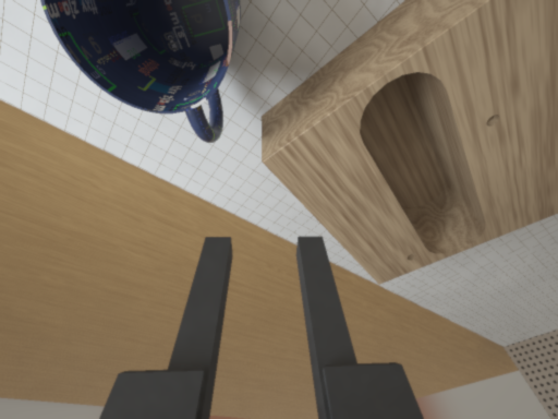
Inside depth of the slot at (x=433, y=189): 6.7cm
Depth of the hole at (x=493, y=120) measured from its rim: 0.5cm
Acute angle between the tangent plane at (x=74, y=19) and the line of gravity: 0°
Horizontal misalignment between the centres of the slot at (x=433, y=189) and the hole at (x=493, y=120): 5.4cm
